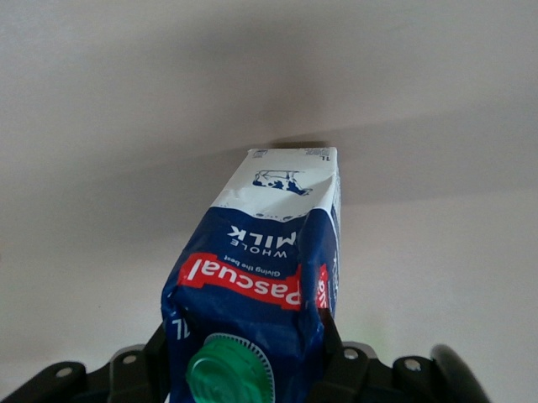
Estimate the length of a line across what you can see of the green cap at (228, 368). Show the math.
Physical size ≈ 2.8 cm
Endpoints: (187, 368), (270, 368)
Size in pixels = 270 − 187 = 83 px
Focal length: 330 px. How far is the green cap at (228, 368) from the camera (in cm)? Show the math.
Depth = focal length × physical size / size in pixels = 330 × 2.8 / 83 = 11.1 cm
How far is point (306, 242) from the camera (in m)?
0.14
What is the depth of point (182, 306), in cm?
11.8
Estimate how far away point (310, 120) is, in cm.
28.0
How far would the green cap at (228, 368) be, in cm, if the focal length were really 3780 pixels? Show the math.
Depth = focal length × physical size / size in pixels = 3780 × 2.8 / 83 = 127.5 cm
